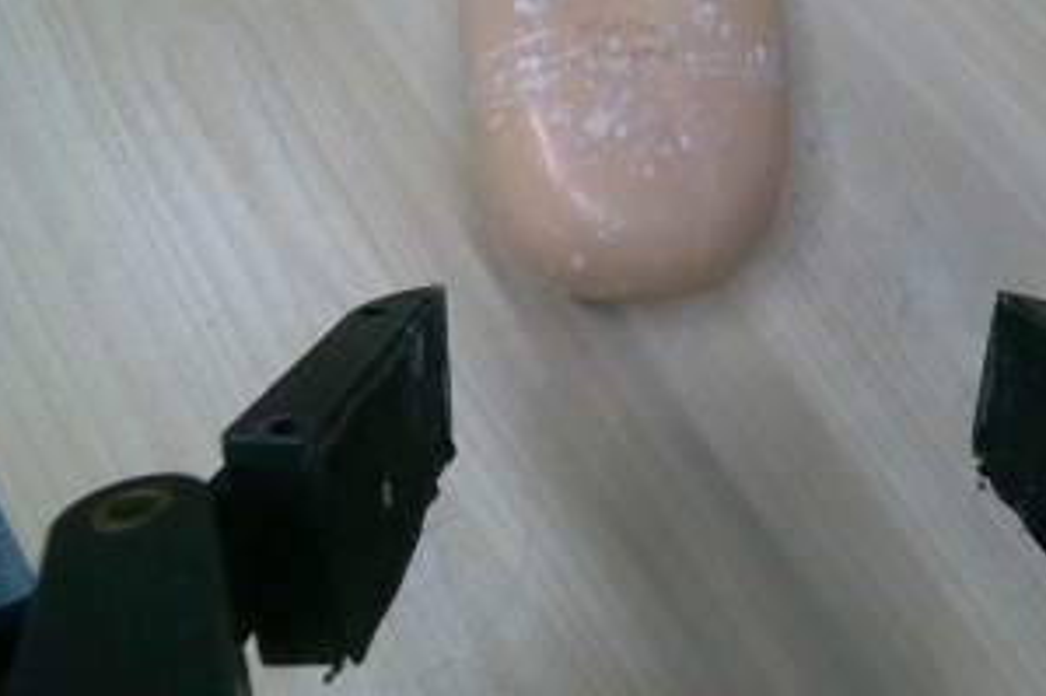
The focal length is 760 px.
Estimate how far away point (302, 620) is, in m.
0.067
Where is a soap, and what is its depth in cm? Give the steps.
Position in the image: (624, 68)
Edges: (467, 78), (785, 78)
Size in the image = 785 − 467 = 318 px
Physical size ≈ 5.6 cm
Depth = focal length × physical size ÷ size in the image = 760 × 5.6 ÷ 318 = 13.4 cm
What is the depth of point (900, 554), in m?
0.137
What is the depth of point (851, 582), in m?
0.136
